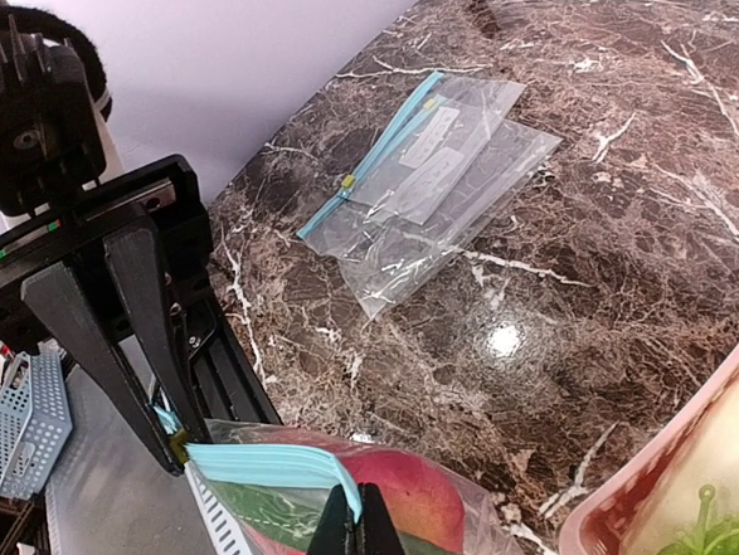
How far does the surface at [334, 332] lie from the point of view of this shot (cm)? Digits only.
37.6

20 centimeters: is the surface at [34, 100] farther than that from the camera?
No.

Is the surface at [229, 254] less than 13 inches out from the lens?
No.

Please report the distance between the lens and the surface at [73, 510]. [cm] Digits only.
45.8

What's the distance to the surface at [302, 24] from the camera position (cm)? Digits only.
62.8

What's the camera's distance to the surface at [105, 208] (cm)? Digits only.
13.7

